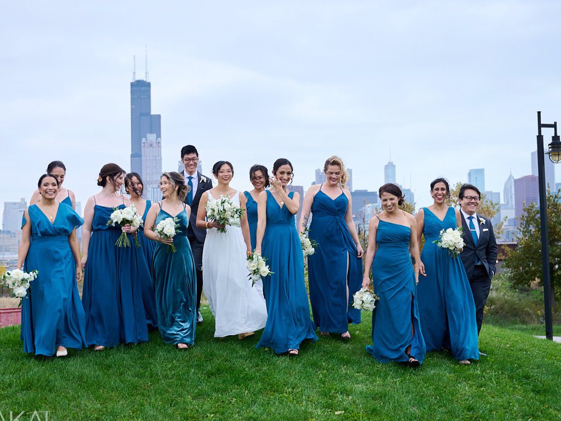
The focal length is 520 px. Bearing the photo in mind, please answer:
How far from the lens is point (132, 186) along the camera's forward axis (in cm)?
856

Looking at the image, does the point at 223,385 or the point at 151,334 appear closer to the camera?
the point at 223,385

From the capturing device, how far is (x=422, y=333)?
27.4 feet

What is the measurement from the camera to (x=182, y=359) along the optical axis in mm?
7378

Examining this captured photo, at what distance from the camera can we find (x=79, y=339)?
7519 millimetres

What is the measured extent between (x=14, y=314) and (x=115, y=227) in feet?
57.0

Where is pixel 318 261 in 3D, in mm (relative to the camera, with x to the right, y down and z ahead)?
(640, 862, 8861)

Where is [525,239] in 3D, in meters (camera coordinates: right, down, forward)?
(12.58, 1.49, 27.32)

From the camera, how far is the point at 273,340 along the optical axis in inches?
309

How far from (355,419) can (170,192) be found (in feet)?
13.8

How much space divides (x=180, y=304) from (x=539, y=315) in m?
25.0

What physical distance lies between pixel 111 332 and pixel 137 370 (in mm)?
1321

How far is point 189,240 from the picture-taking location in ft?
30.8

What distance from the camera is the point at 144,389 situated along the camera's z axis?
20.9 feet

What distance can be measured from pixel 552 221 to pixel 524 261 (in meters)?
2.52

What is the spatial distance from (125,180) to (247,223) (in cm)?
215

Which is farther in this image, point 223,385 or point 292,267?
point 292,267

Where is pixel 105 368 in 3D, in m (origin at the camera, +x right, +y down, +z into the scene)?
(-2.35, 2.12, 6.96)

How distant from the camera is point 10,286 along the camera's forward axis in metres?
6.94

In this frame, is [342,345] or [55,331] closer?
[55,331]

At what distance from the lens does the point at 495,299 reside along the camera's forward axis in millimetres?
30079
